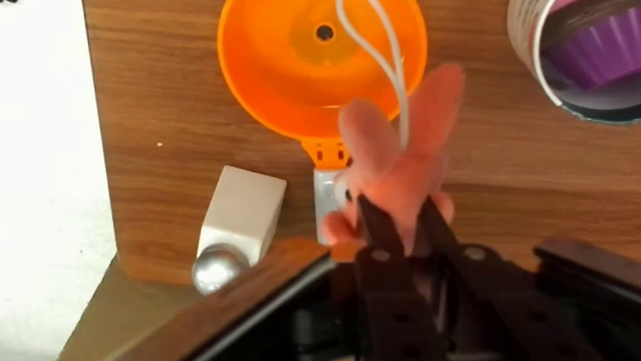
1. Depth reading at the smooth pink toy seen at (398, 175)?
~0.161m
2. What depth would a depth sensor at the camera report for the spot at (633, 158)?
~0.277m
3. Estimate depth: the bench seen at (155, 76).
~0.288m
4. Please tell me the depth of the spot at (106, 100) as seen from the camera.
~0.298m
